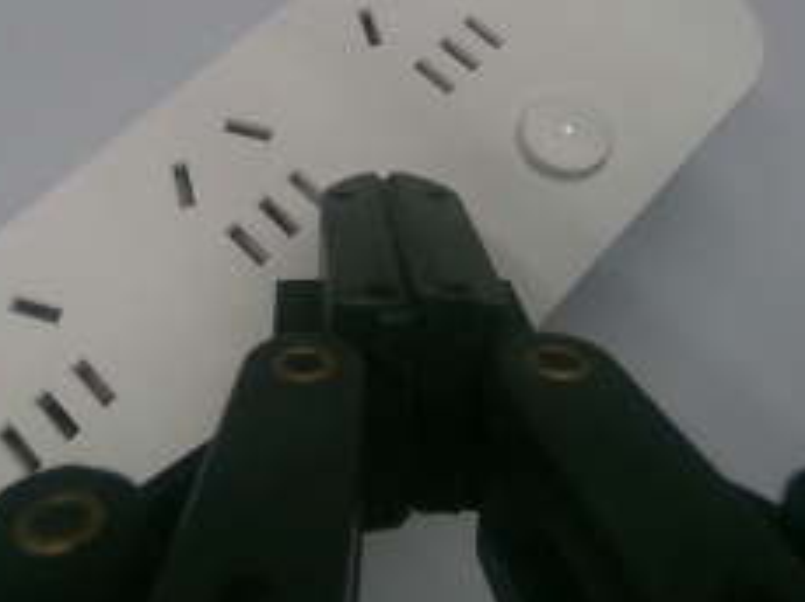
What is the camera-frame offset (left/right, up/down, forward/back) of the round button located at (565, 134) relative to the strip located at (138, 299)? I need it in meters.
Right: 0.065 meters, up: 0.025 meters, forward: 0.010 meters.
Is the round button located at (565, 134) less wide than 0.035 meters? True or false?
True.
